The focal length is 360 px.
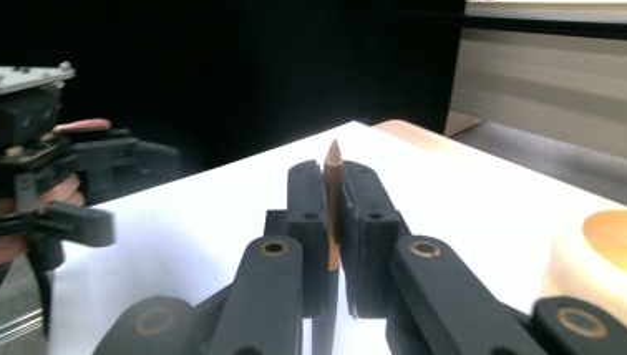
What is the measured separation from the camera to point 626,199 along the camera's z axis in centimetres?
145.1

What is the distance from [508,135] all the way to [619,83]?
2.586 ft

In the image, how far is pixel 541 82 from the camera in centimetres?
140.0

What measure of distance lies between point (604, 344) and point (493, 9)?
159.0 centimetres

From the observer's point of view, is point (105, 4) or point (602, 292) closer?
point (602, 292)

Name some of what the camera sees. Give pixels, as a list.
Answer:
- thin paintbrush [332,160]

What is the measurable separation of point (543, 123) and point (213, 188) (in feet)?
4.699

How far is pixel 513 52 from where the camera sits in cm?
144.3

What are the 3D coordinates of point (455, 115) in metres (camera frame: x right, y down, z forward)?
(0.779, -0.344, 2.010)

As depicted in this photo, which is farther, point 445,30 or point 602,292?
point 445,30

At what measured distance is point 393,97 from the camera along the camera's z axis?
150.9 centimetres

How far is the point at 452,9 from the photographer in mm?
1239

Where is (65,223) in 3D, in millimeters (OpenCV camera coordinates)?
(-147, 27, 207)

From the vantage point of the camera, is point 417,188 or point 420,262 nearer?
point 420,262

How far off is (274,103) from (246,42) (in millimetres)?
228

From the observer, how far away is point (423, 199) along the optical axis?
1.458 feet

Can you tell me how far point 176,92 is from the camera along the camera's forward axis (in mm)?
1030

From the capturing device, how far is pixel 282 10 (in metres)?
1.157
